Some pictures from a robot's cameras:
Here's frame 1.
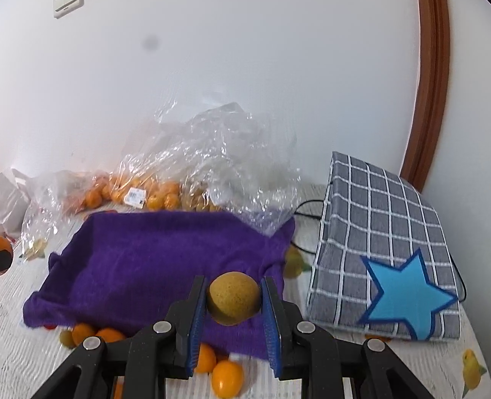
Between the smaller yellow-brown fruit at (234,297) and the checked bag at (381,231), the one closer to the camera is the smaller yellow-brown fruit.
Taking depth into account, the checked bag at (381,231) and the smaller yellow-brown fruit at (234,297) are 0.315 m apart.
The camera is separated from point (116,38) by 0.361 m.
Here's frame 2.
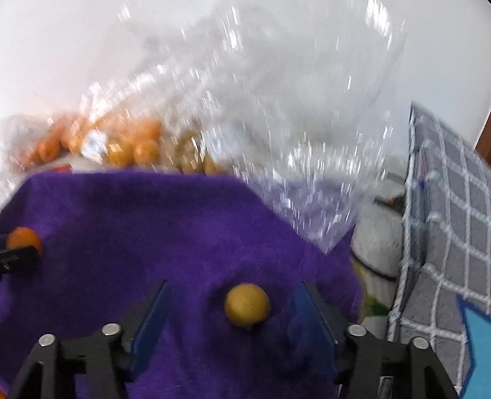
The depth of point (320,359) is 0.068 m.
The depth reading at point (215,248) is 0.175 m.
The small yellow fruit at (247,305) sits 0.122 m from the camera.
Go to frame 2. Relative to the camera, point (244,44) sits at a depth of 0.209 m.
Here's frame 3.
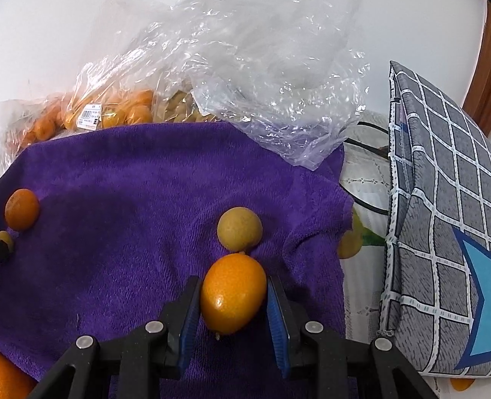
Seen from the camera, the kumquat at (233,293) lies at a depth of 0.098 m.
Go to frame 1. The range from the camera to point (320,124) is 0.476 m.
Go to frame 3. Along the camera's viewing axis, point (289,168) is 0.171 m out.
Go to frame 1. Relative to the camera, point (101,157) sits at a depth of 0.509 m.
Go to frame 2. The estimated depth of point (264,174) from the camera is 0.181 m.
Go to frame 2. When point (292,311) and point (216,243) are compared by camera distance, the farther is point (216,243).
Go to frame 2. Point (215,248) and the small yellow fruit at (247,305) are 0.062 m apart.
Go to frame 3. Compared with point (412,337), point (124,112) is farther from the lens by 0.162 m.
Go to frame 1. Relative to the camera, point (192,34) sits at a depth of 0.375 m.
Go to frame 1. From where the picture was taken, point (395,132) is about 0.468 m away.
